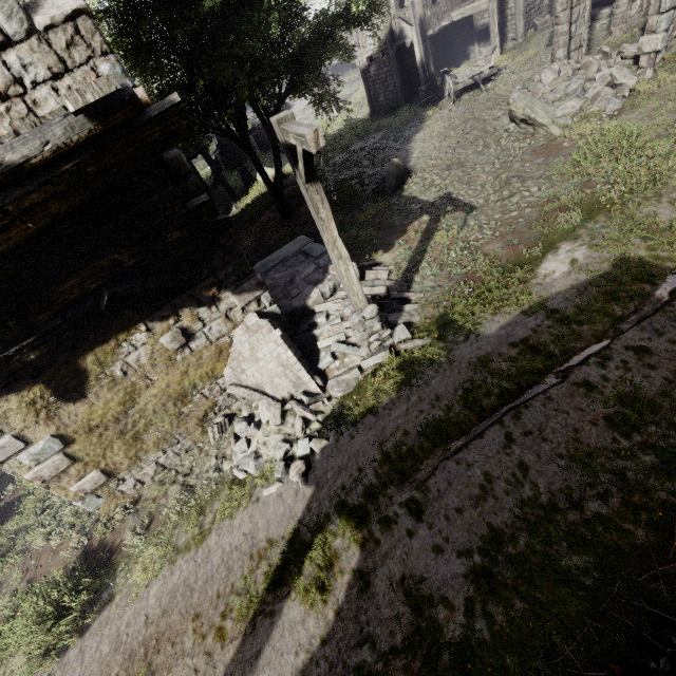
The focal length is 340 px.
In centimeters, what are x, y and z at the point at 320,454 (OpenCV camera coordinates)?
(-33, 219, 633)

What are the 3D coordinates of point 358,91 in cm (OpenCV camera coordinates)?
(222, -2663, 3650)

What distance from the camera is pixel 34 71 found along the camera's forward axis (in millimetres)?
4348

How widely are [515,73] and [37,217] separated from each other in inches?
766

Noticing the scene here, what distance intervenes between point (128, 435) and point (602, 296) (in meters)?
9.65

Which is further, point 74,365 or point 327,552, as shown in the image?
point 74,365

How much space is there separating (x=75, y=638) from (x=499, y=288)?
33.9ft

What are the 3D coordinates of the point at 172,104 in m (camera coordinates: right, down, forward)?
(-1.83, -2.59, 3.74)

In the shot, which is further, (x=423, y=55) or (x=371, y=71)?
(x=371, y=71)

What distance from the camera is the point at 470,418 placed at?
5621 mm

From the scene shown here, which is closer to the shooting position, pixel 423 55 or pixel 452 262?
pixel 452 262

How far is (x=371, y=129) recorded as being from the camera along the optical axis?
20938 mm

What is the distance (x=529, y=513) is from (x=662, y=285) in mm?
4472

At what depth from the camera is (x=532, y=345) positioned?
19.5ft

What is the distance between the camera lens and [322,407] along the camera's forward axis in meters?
7.12

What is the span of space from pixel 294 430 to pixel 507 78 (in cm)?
1809

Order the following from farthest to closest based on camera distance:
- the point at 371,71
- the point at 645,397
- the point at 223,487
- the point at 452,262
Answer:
the point at 371,71 → the point at 452,262 → the point at 223,487 → the point at 645,397

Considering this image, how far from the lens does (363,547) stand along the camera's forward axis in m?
5.02

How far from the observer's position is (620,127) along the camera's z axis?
8555 mm

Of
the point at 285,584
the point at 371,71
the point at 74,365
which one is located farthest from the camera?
the point at 371,71

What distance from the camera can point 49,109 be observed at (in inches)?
179

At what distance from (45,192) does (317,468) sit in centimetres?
543

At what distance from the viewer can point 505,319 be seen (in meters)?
6.54
